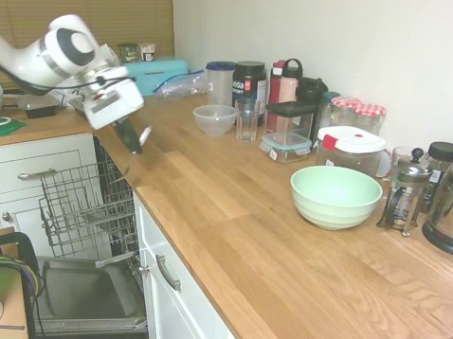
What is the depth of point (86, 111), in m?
0.977
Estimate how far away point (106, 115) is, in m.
0.935
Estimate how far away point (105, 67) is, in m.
0.886
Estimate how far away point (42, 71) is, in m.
0.789
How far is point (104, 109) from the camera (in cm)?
92.7
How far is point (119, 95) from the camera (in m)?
0.861
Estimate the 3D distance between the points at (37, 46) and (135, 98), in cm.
22.4
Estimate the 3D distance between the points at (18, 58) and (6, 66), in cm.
3.6
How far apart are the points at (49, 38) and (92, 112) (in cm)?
23.2
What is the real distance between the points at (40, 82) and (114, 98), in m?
0.162
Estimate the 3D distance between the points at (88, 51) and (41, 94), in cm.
14.9
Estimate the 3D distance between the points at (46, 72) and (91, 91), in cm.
11.3
